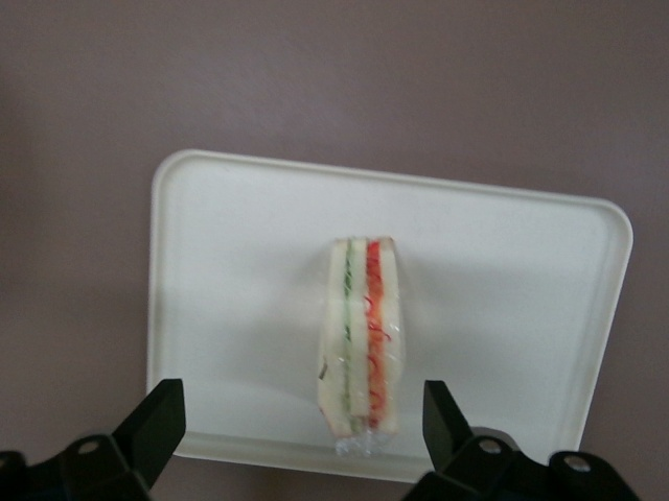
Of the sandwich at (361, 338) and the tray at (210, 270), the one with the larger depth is the tray.
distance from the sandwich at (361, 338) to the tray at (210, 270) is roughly 14.2 centimetres
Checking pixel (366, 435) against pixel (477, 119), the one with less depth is pixel (366, 435).
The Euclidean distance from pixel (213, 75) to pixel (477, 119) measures 20.5 centimetres.
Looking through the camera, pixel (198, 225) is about 32.8 centimetres away.
